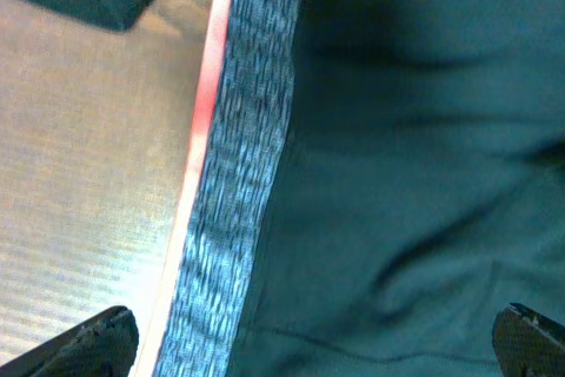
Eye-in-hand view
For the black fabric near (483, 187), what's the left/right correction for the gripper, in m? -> 0.100 m to the right
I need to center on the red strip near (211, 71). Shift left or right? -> Left
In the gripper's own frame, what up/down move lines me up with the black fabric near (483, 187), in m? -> 0.028 m down
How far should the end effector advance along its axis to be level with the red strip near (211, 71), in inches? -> Roughly 5.3 in
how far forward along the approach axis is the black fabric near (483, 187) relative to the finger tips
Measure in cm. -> Roughly 13.7 cm
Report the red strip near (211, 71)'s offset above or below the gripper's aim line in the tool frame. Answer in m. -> 0.041 m up
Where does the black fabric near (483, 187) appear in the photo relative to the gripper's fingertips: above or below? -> Above
